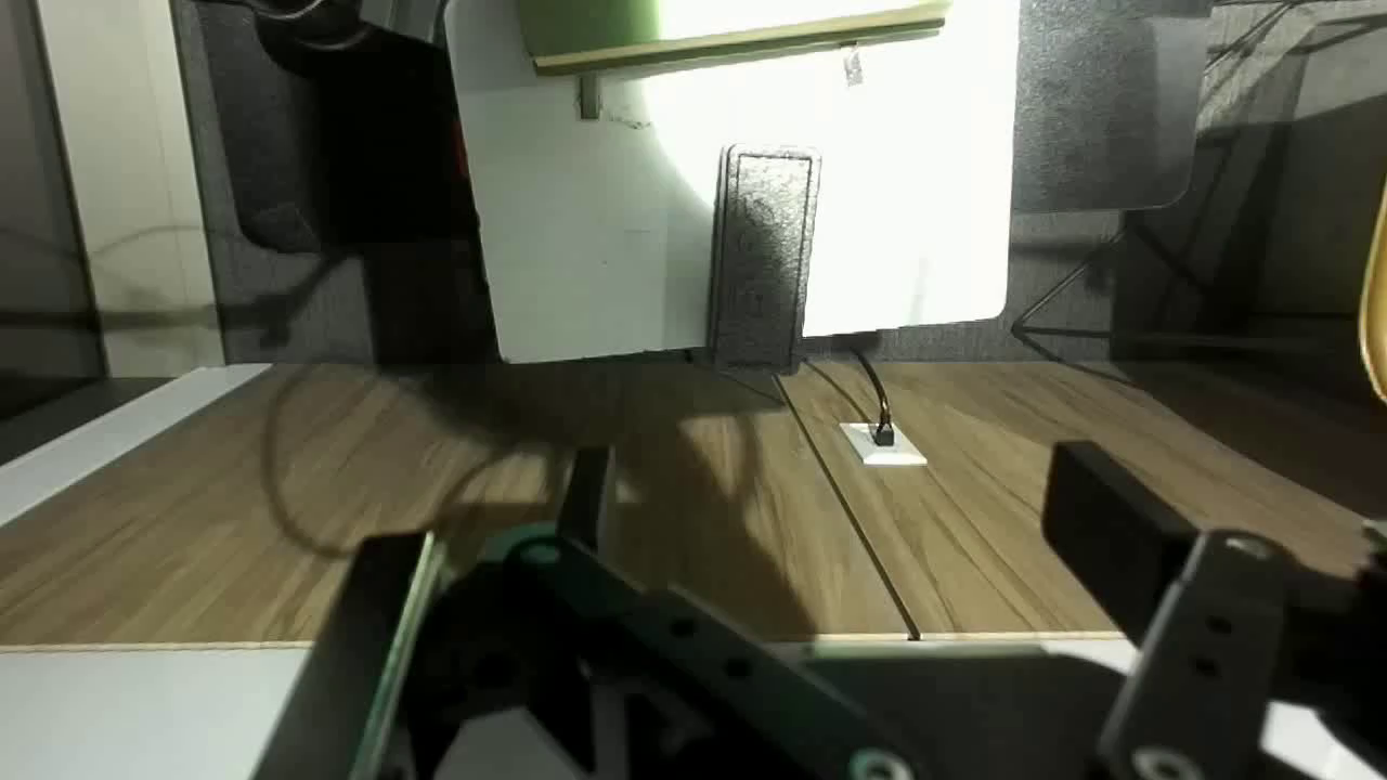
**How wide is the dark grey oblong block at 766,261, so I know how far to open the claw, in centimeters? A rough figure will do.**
around 5 cm

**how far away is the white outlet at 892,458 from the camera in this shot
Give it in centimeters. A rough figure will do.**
around 106 cm

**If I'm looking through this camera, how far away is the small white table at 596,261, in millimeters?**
around 455 mm

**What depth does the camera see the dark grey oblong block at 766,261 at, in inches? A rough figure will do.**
around 18 in

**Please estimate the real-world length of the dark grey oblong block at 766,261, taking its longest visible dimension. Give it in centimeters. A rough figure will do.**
around 12 cm

